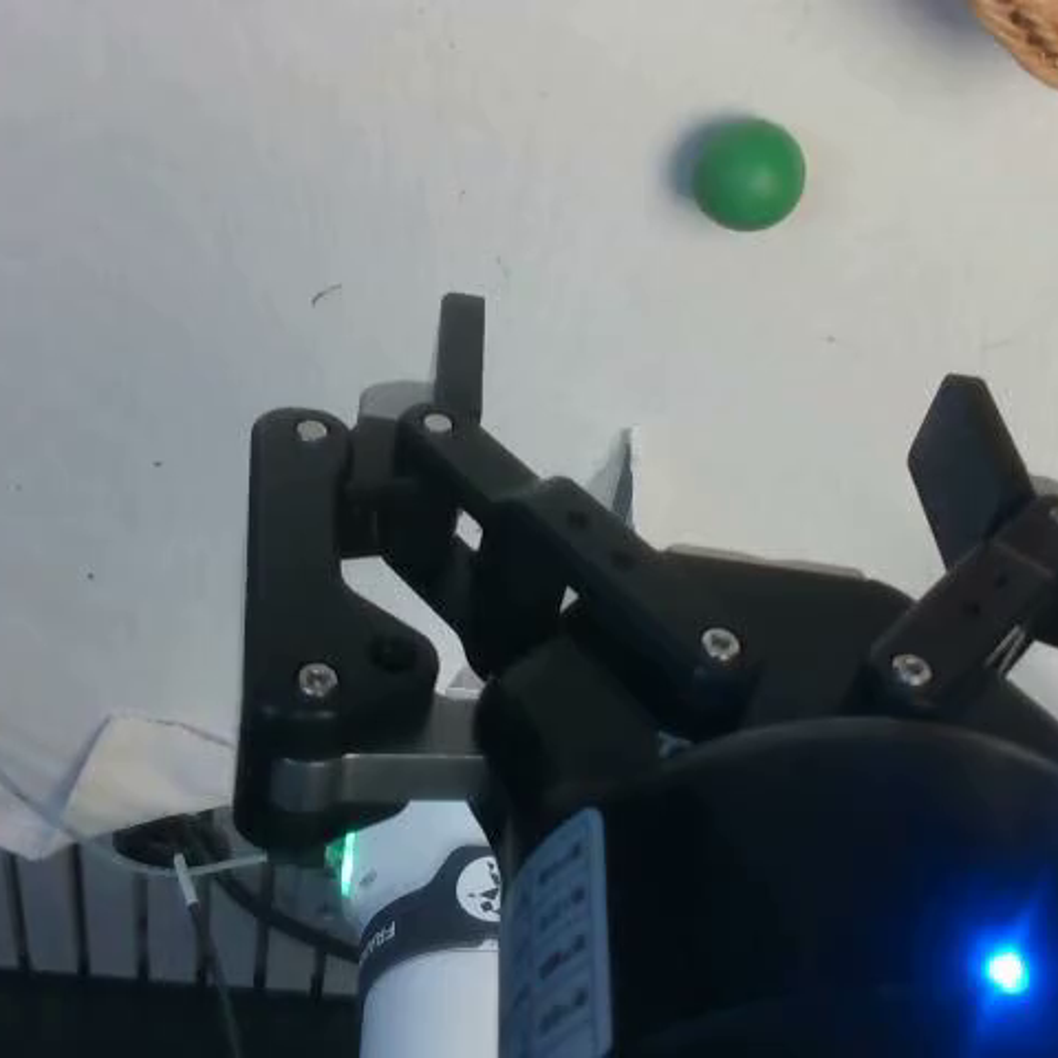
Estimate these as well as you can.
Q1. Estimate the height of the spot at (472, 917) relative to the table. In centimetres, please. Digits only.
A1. 14.0

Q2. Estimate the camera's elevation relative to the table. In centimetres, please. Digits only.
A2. 51.4

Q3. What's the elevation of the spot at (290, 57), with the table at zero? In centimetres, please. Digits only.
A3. 0.0

